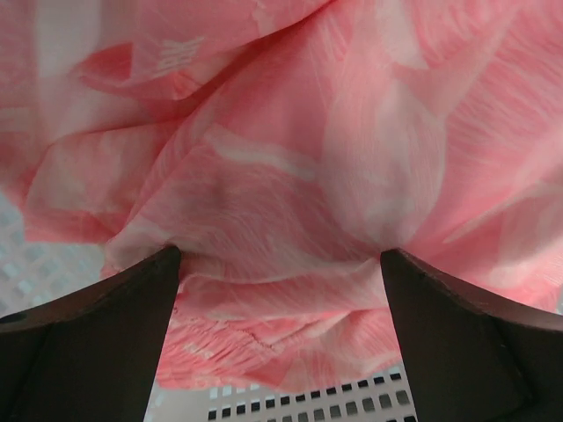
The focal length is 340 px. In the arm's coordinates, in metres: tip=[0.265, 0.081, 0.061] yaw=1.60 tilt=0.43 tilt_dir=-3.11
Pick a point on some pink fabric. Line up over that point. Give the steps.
Pink fabric: at (290, 176)
Spot straight below the gripper: (280, 254)
Error right in the picture ≈ 0.004 m
Error up in the picture ≈ 0.040 m
Picture right, in the arm's axes = (cos(yaw), sin(yaw)) = (cos(1.60), sin(1.60)) = (-0.029, 1.000)
Picture up, in the arm's axes = (-sin(yaw), cos(yaw)) = (-1.000, -0.029)
Move = error right × picture right + error up × picture up = 0.004 × (-0.029, 1.000) + 0.040 × (-1.000, -0.029) = (-0.040, 0.003) m
New position = tip + move = (0.265, 0.081) + (-0.040, 0.003) = (0.225, 0.084) m
Distance to move = √((-0.040)² + 0.003²) = 0.040 m
Lined up before the move (within 0.02 m)? 0.040 ≥ 0.02, so no
